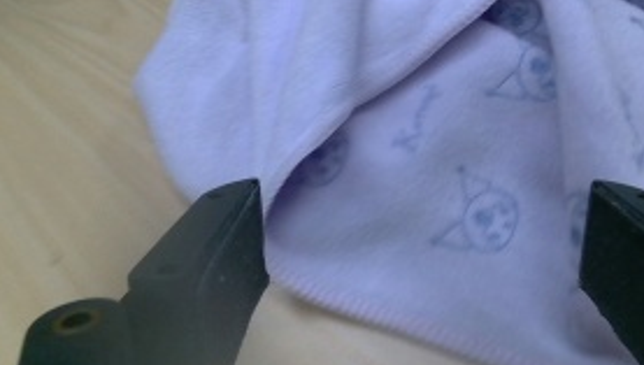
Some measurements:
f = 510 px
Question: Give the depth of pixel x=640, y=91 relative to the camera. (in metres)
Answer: 0.133 metres

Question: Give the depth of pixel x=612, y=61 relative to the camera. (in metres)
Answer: 0.140 metres

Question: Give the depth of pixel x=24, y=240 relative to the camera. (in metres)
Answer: 0.227 metres

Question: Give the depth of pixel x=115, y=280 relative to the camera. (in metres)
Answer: 0.201 metres

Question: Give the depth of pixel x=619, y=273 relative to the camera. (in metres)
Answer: 0.080 metres

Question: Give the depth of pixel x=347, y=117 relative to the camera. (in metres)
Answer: 0.164 metres

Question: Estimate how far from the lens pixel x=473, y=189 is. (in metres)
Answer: 0.157 metres

